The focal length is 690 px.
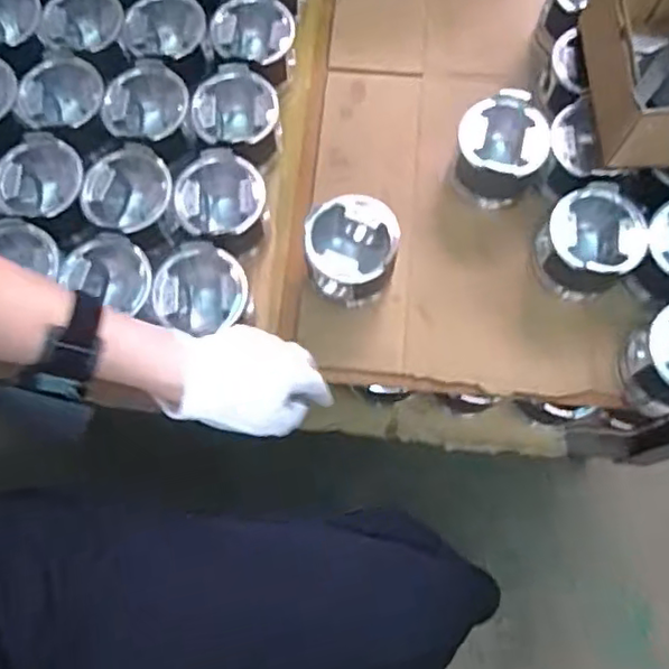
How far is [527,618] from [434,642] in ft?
1.869

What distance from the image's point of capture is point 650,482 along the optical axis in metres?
1.046

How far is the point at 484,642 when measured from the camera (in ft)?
3.363

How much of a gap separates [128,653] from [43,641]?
0.054 m

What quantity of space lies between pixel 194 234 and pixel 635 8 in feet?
1.787

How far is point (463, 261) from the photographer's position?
83.1cm

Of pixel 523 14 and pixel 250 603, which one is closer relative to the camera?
pixel 250 603

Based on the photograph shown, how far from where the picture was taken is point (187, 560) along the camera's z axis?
487 millimetres

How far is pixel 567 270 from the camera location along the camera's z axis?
28.47 inches

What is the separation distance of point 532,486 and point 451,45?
658mm

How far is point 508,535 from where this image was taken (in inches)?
42.33

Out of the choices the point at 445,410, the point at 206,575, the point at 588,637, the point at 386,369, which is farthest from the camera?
the point at 588,637

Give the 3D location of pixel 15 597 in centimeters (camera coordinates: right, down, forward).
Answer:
(-20.2, 16.7, 44.0)

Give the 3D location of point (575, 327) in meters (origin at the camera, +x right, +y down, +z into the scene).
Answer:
(0.274, -0.008, 0.794)

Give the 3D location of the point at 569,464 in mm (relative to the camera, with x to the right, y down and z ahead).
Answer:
(360, 199, 1074)

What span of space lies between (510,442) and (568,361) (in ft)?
0.475

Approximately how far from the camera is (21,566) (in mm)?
449

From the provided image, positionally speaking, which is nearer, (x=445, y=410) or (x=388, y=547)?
(x=388, y=547)

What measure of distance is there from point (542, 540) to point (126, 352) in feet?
2.680

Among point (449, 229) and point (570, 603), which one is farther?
point (570, 603)

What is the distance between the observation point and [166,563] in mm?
481

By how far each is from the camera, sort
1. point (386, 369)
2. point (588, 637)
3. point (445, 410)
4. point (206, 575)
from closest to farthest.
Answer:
point (206, 575) → point (386, 369) → point (445, 410) → point (588, 637)

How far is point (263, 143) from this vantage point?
0.792 m
